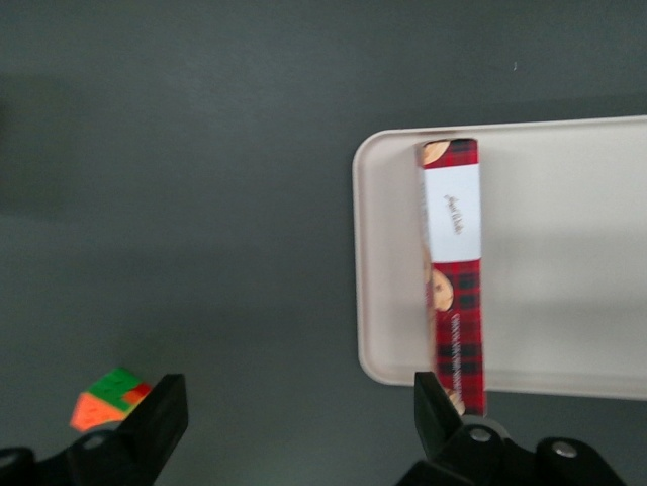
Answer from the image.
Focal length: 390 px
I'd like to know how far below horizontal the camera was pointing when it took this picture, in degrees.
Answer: 73
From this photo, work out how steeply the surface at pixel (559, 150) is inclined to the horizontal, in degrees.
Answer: 0
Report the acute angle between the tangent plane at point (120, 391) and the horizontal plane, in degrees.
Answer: 83
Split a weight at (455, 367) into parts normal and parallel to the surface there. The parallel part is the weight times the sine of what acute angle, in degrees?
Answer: 3
